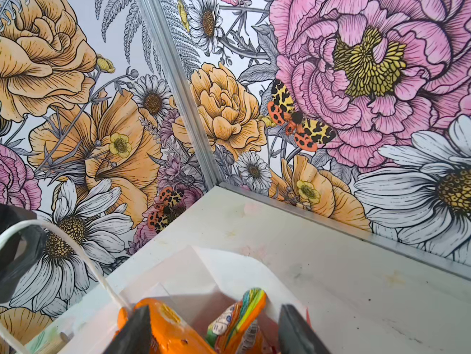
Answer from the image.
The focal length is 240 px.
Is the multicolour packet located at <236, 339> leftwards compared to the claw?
No.
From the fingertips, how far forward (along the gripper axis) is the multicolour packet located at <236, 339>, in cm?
Close to 5.0 cm.
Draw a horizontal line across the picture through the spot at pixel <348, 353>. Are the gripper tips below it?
No.
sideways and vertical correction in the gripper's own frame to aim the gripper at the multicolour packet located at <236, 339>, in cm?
Move the gripper 1.8 cm right and 9.2 cm down.
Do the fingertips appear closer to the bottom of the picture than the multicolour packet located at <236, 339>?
No.
